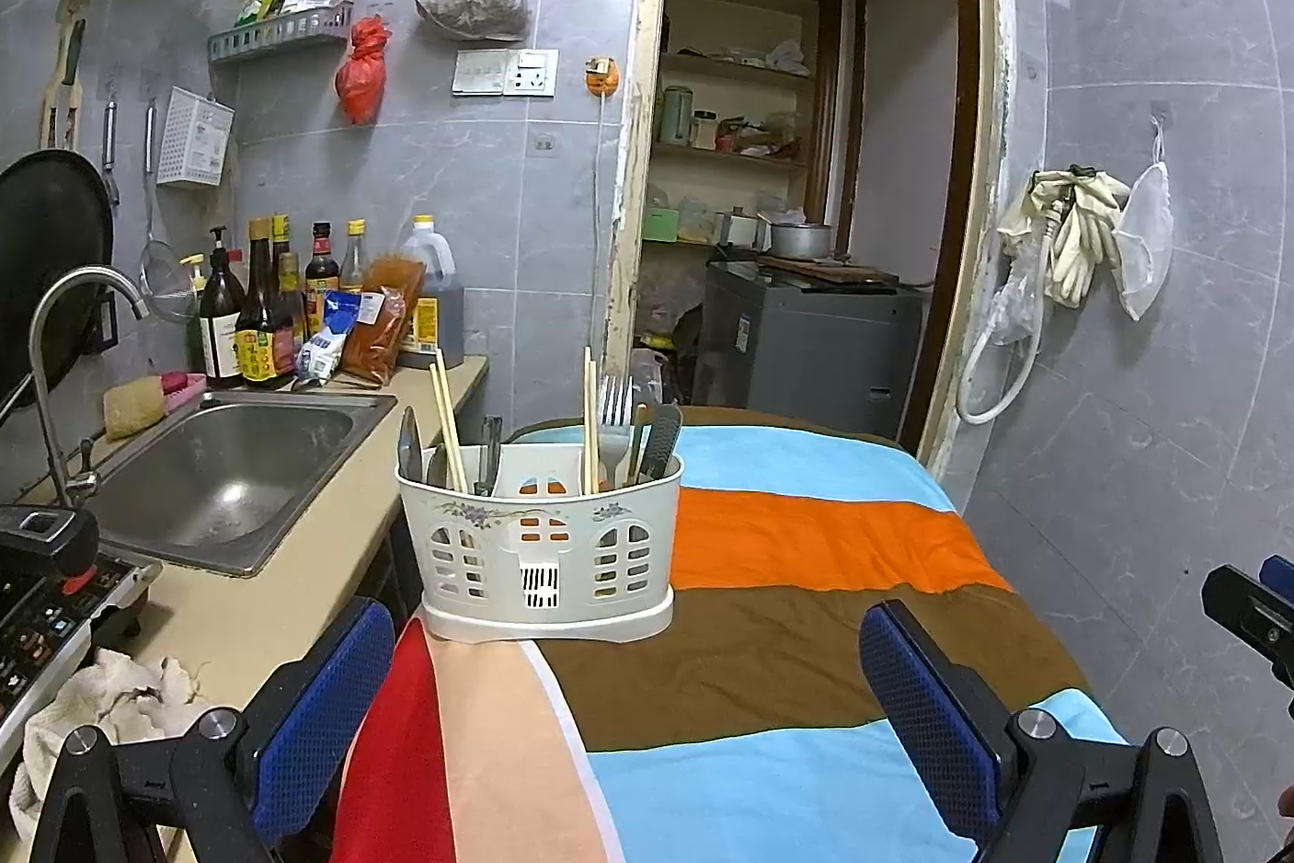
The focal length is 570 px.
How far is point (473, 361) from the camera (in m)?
0.95
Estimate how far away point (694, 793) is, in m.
0.27
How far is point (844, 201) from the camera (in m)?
1.90
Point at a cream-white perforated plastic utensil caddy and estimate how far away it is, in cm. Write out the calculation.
Position in the image: (526, 562)
Edge pixels: (414, 543), (671, 543)
Span in the image = 671 − 414 = 257 px
True span ≈ 17.3 cm
Depth = focal length × true span / span in the image = 570 × 17.3 / 257 = 38.4 cm
